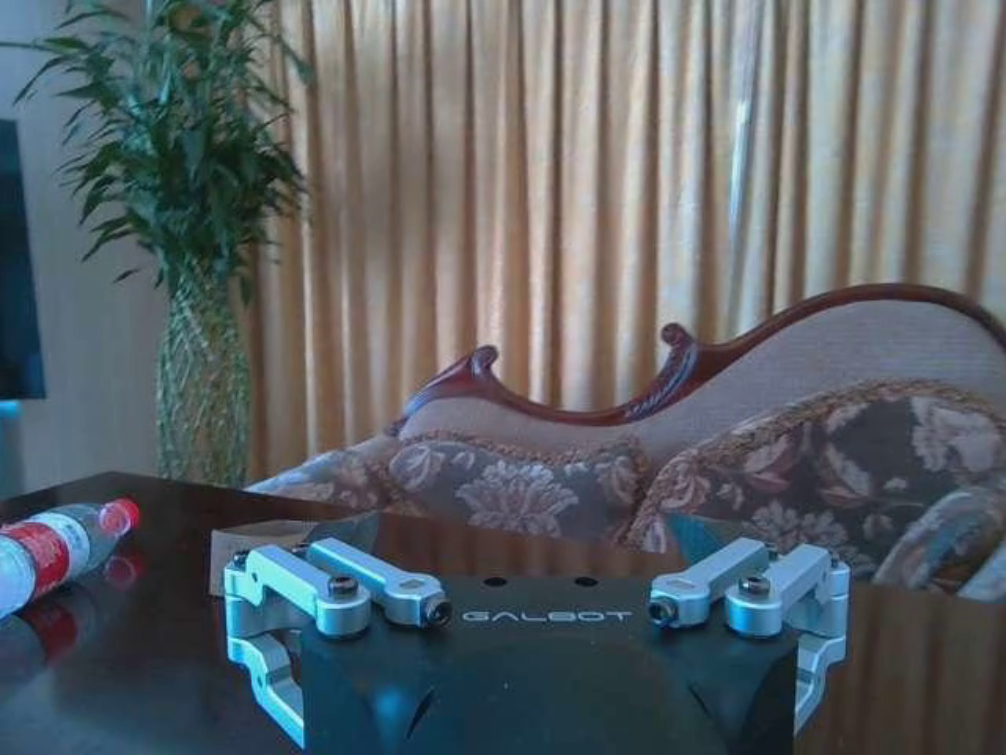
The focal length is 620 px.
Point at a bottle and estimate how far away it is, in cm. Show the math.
Location: (65, 541)
Edges: (42, 513), (76, 576)
Apparent size = sqrt((76 - 42)^2 + (576 - 513)^2) = 72 px
Actual size: about 5.8 cm
Distance = focal length * actual size / apparent size = 620 * 5.8 / 72 = 49.9 cm
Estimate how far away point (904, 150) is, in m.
1.899
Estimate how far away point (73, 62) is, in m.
2.166
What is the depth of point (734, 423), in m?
1.558
